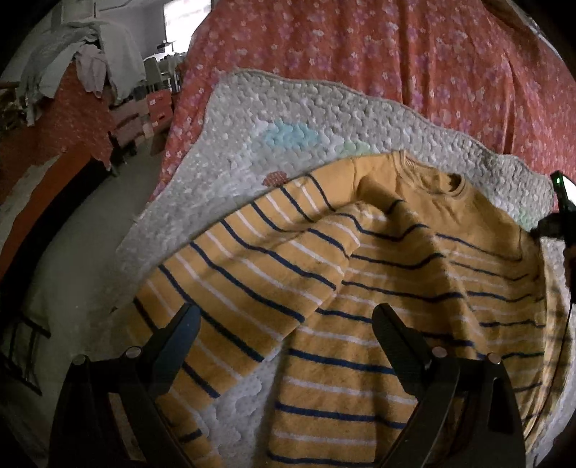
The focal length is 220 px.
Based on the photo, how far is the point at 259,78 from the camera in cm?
31.5

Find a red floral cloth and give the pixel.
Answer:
(396, 54)

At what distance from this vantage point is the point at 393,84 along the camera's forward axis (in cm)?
28.0

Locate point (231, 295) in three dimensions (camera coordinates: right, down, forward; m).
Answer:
(-0.043, 0.042, 0.167)

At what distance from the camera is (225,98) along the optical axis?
0.331 metres

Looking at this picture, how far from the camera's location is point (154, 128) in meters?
1.445

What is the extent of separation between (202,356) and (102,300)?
158 millimetres

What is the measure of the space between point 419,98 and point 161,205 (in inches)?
18.30

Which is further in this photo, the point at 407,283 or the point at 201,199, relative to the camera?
the point at 201,199

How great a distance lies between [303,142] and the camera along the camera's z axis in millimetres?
334

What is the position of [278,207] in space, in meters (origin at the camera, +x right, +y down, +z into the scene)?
(-0.008, -0.039, 0.248)

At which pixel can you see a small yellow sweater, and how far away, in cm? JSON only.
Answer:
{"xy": [378, 288], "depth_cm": 18.2}

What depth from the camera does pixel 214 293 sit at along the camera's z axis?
0.169 metres

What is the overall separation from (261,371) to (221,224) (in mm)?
147

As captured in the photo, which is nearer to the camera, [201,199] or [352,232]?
[352,232]

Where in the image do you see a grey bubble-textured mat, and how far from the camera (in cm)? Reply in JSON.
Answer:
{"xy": [288, 119], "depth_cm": 33.5}

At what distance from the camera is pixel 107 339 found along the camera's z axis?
0.487ft

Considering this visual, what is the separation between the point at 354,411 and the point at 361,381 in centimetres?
2.3

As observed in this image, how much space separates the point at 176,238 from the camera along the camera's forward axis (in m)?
0.234

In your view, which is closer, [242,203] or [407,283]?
[407,283]
